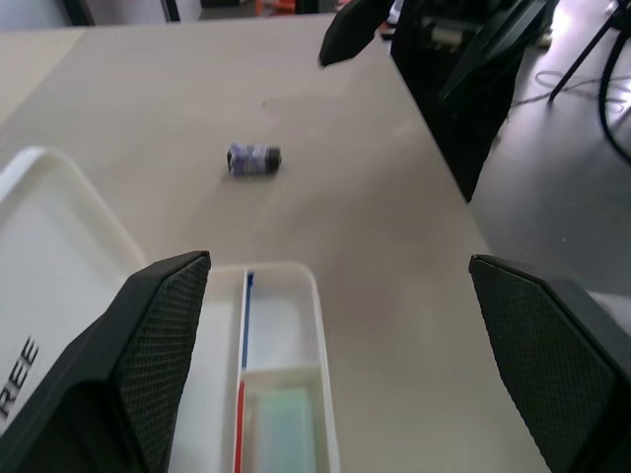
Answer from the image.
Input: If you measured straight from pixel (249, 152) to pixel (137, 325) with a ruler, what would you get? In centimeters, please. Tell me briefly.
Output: Measured in 3D, the distance from pixel (249, 152) to pixel (137, 325) is 24.9cm.
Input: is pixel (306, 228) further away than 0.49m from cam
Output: no
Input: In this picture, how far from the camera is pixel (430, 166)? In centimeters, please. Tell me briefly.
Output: Pixel (430, 166) lies at roughly 31.1cm from the camera.
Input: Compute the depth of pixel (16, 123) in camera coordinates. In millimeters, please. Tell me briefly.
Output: The z-distance from the camera to pixel (16, 123) is 386mm.
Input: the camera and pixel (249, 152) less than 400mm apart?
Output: yes
